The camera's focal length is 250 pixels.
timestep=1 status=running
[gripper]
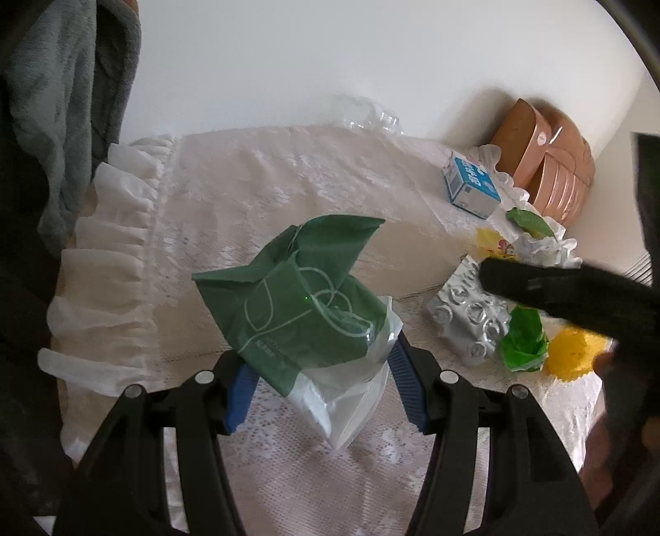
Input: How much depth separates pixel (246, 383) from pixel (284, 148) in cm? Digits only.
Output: 20.6
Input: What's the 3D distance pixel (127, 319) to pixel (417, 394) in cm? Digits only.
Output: 17.8
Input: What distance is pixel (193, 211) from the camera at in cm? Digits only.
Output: 20.2
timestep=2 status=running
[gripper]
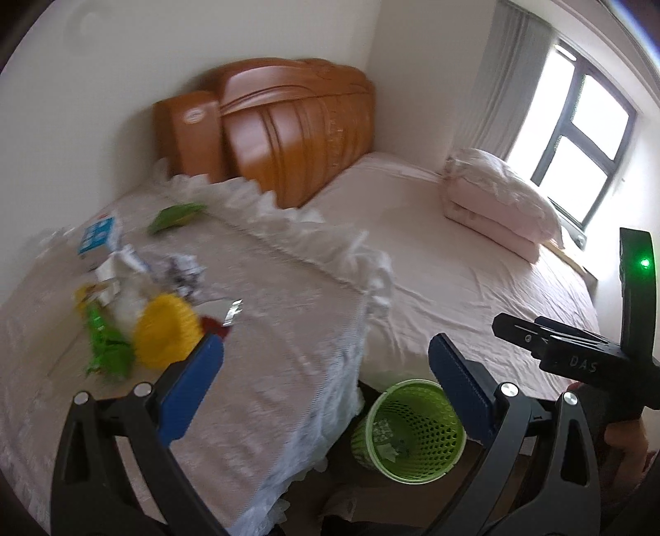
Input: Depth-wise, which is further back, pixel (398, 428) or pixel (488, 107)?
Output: pixel (488, 107)
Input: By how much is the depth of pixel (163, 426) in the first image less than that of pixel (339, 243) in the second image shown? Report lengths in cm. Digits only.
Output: 29.9
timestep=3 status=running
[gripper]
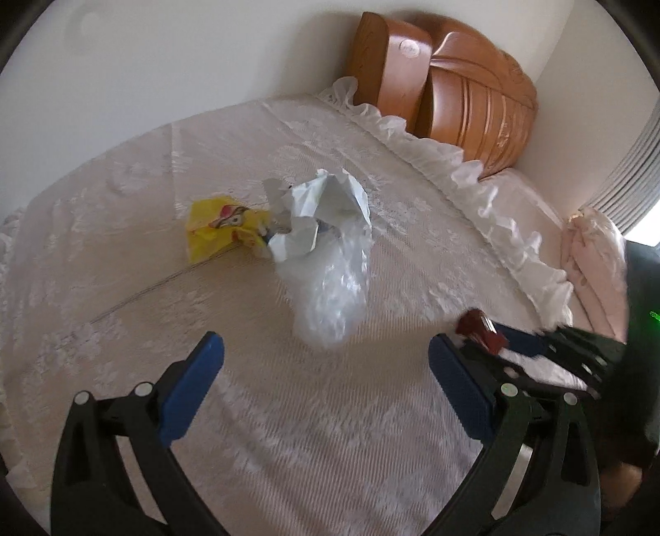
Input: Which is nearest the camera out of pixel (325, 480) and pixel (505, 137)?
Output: pixel (325, 480)
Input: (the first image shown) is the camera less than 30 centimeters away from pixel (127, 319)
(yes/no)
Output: Yes.
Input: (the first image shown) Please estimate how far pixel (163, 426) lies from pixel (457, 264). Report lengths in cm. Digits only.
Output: 26.9
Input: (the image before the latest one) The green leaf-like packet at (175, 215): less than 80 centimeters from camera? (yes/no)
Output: Yes.
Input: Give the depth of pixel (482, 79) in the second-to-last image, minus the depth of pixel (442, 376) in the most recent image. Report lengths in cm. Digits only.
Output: 118.3
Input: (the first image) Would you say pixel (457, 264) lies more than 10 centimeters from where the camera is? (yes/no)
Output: Yes.
